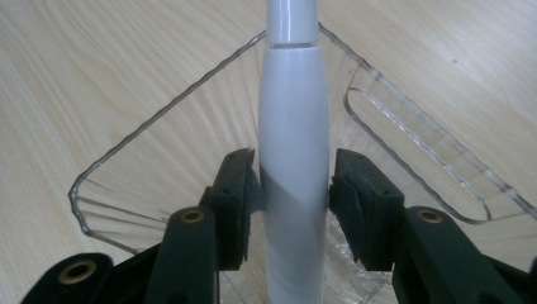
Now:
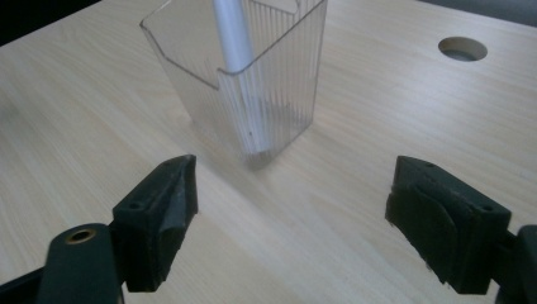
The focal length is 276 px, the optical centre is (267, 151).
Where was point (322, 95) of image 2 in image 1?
hidden
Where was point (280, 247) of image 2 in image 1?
out of view
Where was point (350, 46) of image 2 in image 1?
[467, 113]
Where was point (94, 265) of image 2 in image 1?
on the gripper
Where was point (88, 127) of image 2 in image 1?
[29, 201]
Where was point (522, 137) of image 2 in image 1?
out of view
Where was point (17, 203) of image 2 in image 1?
out of view
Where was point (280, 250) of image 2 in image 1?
out of view
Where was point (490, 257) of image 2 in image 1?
on the gripper
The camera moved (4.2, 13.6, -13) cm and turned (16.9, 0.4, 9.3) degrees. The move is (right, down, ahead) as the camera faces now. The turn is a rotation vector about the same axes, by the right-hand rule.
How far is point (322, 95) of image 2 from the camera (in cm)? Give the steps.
Same point in image 1: hidden, so can't triangulate
Depth ≈ 28.7 cm
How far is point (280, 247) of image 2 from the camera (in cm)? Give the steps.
Same point in image 1: out of view, so can't triangulate
Depth ≈ 19.8 cm
